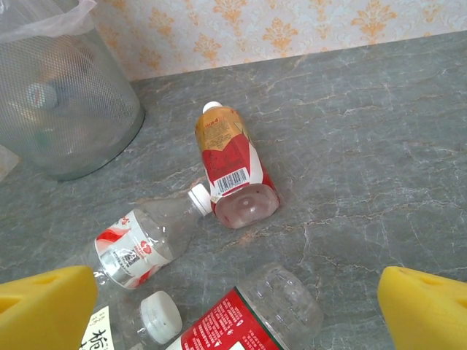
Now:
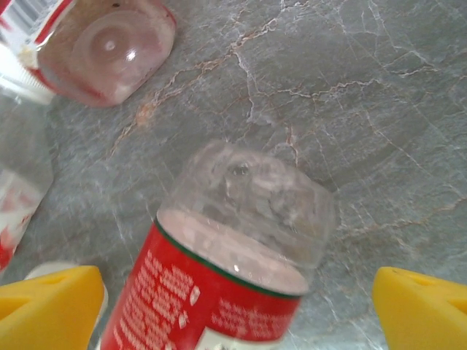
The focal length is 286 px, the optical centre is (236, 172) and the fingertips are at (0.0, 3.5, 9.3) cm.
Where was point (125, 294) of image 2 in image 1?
[206, 314]
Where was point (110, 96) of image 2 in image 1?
[232, 223]
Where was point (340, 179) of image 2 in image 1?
[338, 319]
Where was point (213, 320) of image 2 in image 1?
[243, 338]
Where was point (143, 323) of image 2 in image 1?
[211, 327]
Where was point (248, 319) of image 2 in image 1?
[258, 347]
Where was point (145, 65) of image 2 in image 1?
[256, 216]
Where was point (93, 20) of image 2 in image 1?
[246, 193]
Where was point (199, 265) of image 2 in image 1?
[247, 310]
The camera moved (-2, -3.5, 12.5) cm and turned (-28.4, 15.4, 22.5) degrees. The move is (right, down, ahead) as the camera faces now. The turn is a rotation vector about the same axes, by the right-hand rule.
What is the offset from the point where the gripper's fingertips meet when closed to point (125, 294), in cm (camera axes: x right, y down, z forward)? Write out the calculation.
Same point in image 1: (206, 314)
Lens distortion: small
Without the rotation = (206, 314) rotated by (28.4, -15.4, -22.5) degrees = (160, 182)
Parallax in y = 182 - 294 = -112 px
Pixels from centre = 182 - 172 = 10 px
Depth = (focal length * move down - pixels from centre * move ahead) / parallax = (286 * (-3.5) - 10 * 12.5) / (-112) = (-1001 - 125) / (-112) = -1126 / (-112) = 10.1 cm
Right of the camera = (x - centre x) * depth / focal length = (125 - 236) * 10.1 / 286 = -3.9 cm
Down from the camera = (y - centre y) * depth / focal length = (294 - 172) * 10.1 / 286 = 4.3 cm
From the fingertips = (right, down, depth) - fingertips = (-3.9, 4.3, 10.1) - (0.0, 3.5, 9.3) = (-3.9, 0.8, 0.8) cm
Is that point where the fingertips would close? maybe
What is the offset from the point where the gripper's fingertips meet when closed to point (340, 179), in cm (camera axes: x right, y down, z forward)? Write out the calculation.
Same point in image 1: (338, 319)
Lens distortion: small
Without the rotation = (338, 319) rotated by (28.4, -15.4, -22.5) degrees = (268, 137)
Parallax in x = 268 - 340 = -72 px
Pixels from centre = 268 - 236 = 32 px
Depth = (focal length * move right - pixels from centre * move ahead) / parallax = (286 * (-2) - 32 * 12.5) / (-72) = (-572 - 400) / (-72) = -972 / (-72) = 13.5 cm
Right of the camera = (x - centre x) * depth / focal length = (340 - 236) * 13.5 / 286 = 4.9 cm
Down from the camera = (y - centre y) * depth / focal length = (179 - 172) * 13.5 / 286 = 0.3 cm
From the fingertips = (right, down, depth) - fingertips = (4.9, 0.3, 13.5) - (0.0, 3.5, 9.3) = (4.9, -3.2, 4.2) cm
Is that point where the fingertips would close? no
